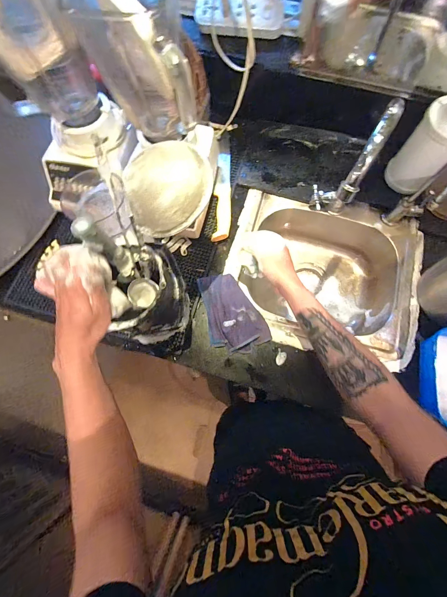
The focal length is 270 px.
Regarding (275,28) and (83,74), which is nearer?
(83,74)

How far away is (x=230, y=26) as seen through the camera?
0.49 meters

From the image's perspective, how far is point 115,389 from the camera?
4.366 ft

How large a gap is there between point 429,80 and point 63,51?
0.68 meters

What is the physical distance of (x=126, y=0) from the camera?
0.28 metres

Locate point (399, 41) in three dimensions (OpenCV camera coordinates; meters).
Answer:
(0.557, -0.812, 0.754)

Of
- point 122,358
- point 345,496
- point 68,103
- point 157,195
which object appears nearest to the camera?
point 345,496

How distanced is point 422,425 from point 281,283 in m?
0.27

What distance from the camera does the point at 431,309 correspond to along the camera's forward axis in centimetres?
51.0

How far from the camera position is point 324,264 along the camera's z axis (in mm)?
704

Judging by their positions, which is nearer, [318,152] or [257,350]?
[257,350]

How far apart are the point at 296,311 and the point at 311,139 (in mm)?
455

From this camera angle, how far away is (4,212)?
2.882ft

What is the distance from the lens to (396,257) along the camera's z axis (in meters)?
0.57

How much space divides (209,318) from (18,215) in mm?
789

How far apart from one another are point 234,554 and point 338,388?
0.26 metres

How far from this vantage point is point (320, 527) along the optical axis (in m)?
0.25

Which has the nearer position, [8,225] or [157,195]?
[157,195]

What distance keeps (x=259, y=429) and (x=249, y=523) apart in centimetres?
32.3

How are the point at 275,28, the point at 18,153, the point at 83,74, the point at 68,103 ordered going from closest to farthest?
the point at 83,74 → the point at 68,103 → the point at 275,28 → the point at 18,153

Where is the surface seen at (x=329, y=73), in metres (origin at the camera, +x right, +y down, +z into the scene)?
(0.216, -0.457, 0.501)

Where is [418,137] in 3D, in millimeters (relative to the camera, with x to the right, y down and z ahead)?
(375, -309, 471)

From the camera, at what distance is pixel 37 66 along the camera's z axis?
14.62 inches
